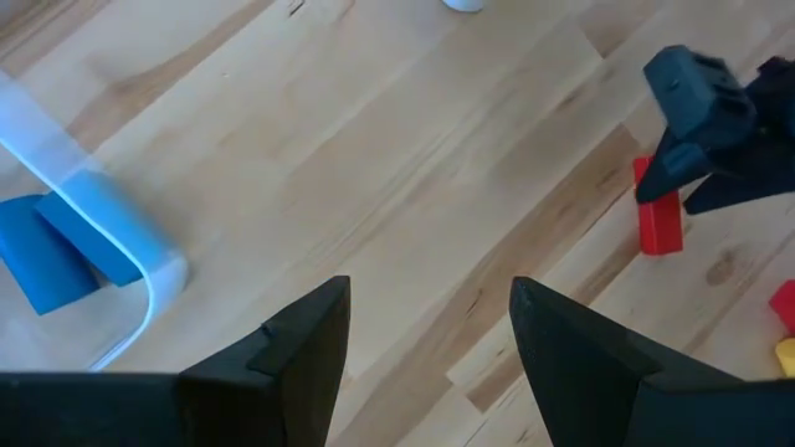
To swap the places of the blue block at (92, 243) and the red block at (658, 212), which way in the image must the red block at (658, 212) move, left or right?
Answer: Left.
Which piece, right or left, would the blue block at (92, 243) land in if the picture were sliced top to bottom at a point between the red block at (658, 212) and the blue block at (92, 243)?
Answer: Left.
